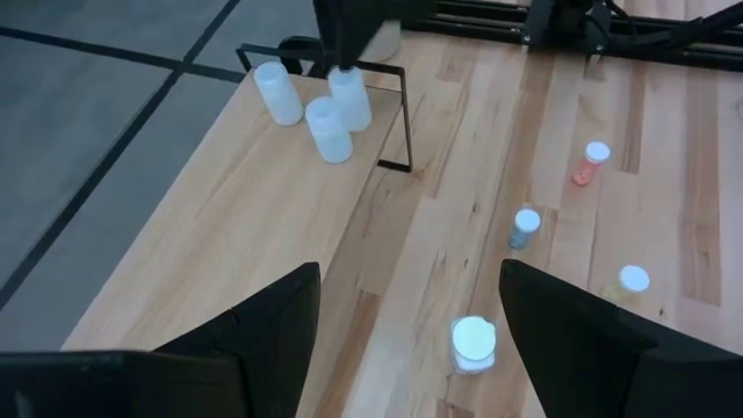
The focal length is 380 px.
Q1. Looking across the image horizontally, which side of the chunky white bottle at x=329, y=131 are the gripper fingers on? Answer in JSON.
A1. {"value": "right"}

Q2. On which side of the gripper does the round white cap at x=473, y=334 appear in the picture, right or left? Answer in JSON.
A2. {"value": "right"}

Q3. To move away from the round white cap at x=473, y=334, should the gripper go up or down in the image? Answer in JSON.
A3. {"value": "up"}

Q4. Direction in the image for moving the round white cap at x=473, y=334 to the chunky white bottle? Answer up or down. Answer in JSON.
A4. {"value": "up"}

